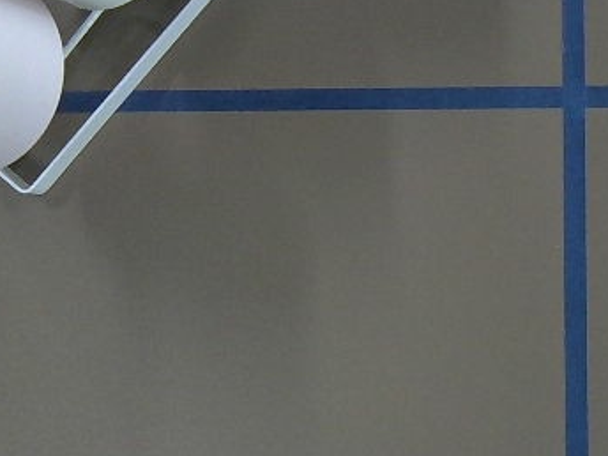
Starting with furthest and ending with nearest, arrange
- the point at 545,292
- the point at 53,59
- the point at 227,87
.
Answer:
the point at 227,87 → the point at 545,292 → the point at 53,59

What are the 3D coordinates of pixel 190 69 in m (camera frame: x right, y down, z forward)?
(-0.052, -0.072, 0.384)

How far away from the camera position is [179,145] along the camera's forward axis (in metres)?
0.385

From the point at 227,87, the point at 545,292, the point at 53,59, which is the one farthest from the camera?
the point at 227,87

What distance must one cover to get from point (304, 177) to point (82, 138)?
10.2 cm

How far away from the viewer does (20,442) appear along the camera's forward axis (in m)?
0.397

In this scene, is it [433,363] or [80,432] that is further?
[80,432]

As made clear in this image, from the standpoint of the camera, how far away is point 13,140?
298 millimetres

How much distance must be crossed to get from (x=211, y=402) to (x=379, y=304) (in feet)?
0.289

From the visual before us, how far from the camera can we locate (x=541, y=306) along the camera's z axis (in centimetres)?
35.8

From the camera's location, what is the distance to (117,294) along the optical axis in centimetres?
38.9

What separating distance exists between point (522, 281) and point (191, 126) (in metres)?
0.166

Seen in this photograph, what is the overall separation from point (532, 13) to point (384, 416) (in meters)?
0.193

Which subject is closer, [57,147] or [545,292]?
[545,292]

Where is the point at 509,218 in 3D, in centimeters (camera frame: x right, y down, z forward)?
(9.2, -0.4, 36.0)

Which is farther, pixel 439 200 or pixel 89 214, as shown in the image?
pixel 89 214

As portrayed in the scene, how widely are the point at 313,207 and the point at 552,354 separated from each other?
126 millimetres

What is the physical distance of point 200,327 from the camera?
383 mm

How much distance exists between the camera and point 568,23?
35.6cm

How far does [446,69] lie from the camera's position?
0.365 metres

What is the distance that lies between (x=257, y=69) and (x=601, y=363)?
0.668 ft

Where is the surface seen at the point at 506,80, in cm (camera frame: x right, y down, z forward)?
(9.1, -6.6, 36.0)

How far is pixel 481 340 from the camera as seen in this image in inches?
14.26
